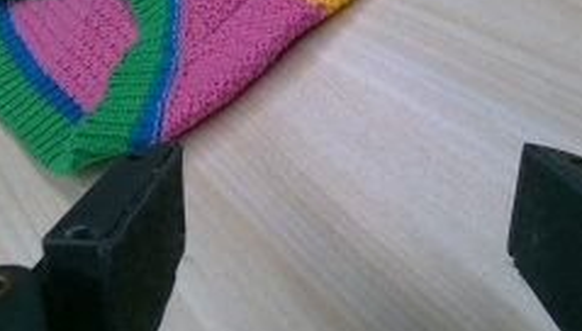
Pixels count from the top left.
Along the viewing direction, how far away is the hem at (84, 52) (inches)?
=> 7.9 in
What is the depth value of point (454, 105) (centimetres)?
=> 15.1 cm
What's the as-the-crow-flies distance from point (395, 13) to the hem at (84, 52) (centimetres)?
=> 11.7 cm
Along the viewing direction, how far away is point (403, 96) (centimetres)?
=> 15.7 cm
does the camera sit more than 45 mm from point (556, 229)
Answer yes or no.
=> yes
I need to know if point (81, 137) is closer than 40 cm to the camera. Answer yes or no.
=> yes
